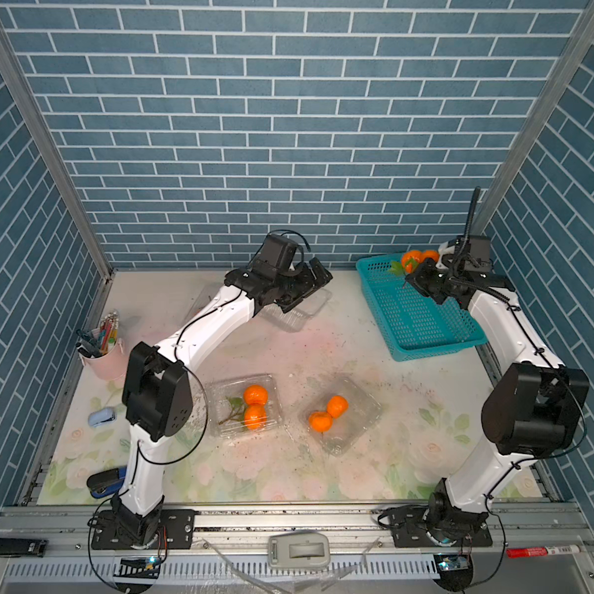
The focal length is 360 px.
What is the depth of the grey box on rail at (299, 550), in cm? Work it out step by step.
Physical size ≈ 11.9 cm
Edges: (268, 550), (330, 550)
Size in the image = 330 - 268 = 62 px
Depth = focal length · physical size / size in the image = 360 · 11.9 / 62 = 69.1 cm
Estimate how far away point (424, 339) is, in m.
1.061
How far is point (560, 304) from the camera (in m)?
0.824
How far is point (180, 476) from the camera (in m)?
0.821
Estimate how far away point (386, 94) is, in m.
0.847
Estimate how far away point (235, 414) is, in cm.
88.9
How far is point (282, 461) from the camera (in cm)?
84.7
